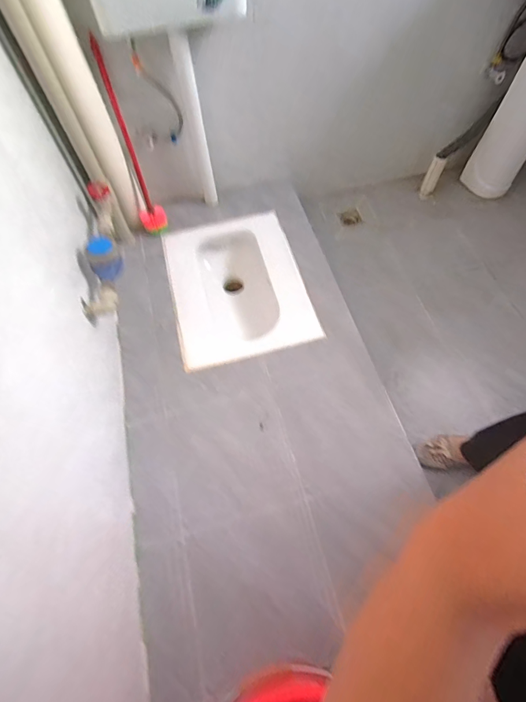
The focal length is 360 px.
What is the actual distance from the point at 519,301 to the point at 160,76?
1.434 m

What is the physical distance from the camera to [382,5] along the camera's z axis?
3.994ft

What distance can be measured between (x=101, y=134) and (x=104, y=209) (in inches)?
9.13

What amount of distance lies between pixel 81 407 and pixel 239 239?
2.873 feet

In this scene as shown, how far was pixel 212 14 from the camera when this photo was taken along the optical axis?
0.932 m

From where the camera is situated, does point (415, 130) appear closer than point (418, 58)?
No

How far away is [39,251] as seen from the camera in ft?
2.498

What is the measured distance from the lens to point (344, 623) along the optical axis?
2.510 feet

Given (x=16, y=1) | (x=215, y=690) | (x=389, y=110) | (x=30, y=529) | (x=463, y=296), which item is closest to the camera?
(x=30, y=529)

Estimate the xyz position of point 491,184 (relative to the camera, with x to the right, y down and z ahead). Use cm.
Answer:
(99.0, -72.1, 155.5)

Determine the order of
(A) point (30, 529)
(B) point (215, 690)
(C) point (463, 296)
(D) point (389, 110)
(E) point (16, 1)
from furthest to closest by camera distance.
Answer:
(D) point (389, 110) → (C) point (463, 296) → (E) point (16, 1) → (B) point (215, 690) → (A) point (30, 529)

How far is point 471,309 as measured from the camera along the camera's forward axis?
1283 mm

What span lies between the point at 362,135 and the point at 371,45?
30.4 centimetres

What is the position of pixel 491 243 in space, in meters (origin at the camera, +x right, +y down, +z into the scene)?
(0.936, -0.441, 1.468)

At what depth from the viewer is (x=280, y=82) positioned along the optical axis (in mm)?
1364

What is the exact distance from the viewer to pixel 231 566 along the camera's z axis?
0.815 meters

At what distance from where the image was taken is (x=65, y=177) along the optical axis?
105.2 cm

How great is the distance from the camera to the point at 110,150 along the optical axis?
1.155m

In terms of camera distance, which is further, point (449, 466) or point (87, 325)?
point (449, 466)

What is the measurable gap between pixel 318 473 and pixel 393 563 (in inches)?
9.80

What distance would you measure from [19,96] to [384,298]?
1.173 metres

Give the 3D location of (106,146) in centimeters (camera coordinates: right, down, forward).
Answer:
(-50.0, -65.0, 114.1)

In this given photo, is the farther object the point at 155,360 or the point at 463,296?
the point at 463,296
